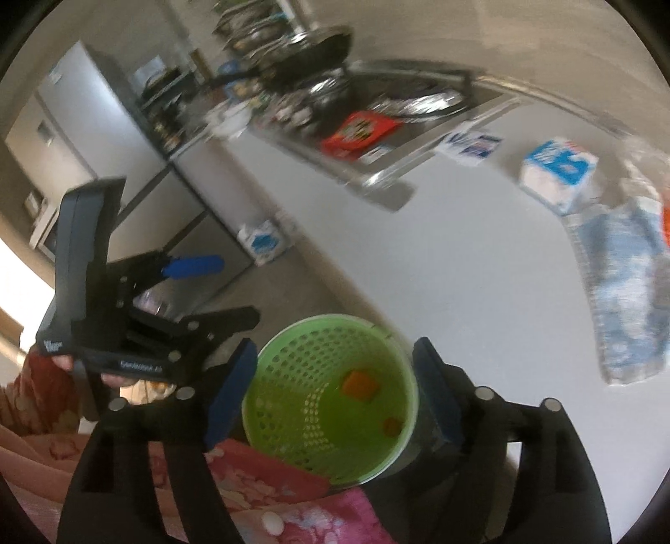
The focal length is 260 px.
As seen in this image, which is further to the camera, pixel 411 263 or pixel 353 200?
pixel 353 200

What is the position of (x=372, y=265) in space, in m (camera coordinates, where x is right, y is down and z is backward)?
(0.035, -0.010, -0.237)

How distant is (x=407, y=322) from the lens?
196 millimetres

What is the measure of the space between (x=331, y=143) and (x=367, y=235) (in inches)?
8.06

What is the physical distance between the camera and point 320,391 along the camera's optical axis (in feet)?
1.853

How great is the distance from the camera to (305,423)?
48.6 centimetres

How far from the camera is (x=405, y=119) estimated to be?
1.184ft

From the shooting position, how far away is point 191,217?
123.3 cm

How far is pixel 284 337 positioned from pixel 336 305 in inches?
33.13

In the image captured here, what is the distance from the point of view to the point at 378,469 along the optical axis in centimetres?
25.4

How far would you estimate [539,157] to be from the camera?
187 millimetres

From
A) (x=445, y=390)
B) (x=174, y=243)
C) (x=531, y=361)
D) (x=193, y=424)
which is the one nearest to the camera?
(x=193, y=424)

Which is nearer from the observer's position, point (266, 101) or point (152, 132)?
point (266, 101)

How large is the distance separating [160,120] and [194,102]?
205 mm

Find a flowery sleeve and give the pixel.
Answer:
[293,515]

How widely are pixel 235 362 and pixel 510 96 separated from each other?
610 mm

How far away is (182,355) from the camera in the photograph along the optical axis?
0.122 m

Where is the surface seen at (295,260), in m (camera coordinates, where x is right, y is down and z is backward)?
(-0.228, -0.095, -1.522)
